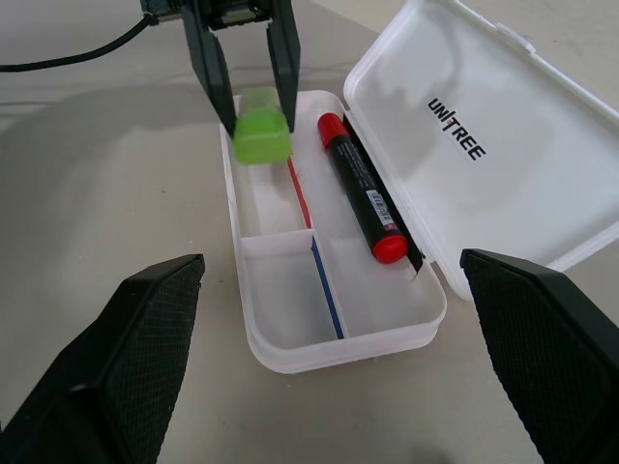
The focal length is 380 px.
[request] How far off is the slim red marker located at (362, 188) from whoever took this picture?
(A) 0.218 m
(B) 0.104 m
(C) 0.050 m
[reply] A
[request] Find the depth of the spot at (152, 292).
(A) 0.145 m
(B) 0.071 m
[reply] B
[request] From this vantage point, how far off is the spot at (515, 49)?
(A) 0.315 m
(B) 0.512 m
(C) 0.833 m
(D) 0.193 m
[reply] D
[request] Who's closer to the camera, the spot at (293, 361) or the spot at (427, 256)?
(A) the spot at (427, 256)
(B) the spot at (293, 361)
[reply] B
